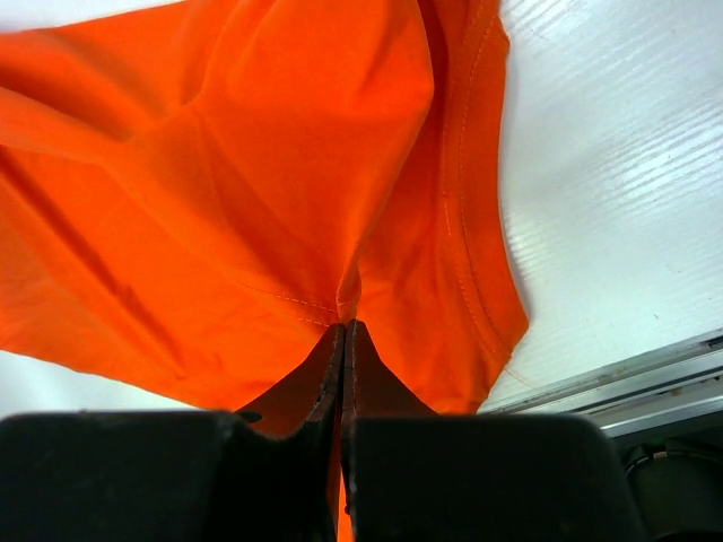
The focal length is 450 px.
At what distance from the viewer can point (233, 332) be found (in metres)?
0.364

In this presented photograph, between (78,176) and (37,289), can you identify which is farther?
(37,289)

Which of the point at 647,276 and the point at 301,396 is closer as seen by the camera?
the point at 301,396

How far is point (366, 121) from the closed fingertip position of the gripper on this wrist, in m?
0.129

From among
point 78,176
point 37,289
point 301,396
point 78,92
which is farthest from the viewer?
point 37,289

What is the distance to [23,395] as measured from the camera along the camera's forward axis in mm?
530

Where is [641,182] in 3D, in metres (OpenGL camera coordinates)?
(0.138, 0.046, -0.220)

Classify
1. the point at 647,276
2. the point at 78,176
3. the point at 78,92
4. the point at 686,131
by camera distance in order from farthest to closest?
the point at 78,176, the point at 78,92, the point at 647,276, the point at 686,131

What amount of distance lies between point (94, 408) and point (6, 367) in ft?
0.436

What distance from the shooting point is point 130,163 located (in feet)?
0.882

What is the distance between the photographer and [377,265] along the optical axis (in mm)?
285

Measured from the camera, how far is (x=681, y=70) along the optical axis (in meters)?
0.196

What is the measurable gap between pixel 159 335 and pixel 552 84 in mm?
360

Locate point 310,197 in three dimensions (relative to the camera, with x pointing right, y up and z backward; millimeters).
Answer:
(-30, 43, -249)

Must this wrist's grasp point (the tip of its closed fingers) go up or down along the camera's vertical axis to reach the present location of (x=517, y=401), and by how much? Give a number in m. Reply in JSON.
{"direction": "down", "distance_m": 0.066}

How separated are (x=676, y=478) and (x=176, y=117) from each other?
34.5 cm

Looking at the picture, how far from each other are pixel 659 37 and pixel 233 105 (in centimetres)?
21.1

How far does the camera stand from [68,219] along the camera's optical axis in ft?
1.240

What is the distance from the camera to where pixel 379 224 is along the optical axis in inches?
10.79

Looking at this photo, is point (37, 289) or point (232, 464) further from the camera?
point (37, 289)

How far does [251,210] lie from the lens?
0.257 metres

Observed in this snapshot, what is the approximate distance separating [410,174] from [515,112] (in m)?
0.064

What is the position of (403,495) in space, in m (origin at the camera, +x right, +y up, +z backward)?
(0.003, -0.015, -0.030)

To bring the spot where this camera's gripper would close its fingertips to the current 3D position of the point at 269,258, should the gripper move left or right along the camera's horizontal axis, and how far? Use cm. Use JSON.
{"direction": "left", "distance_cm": 4.8}

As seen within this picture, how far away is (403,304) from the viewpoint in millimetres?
289

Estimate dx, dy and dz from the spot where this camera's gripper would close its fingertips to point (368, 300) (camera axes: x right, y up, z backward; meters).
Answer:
(0.009, 0.002, -0.147)

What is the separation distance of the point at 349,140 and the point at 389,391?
6.95 inches
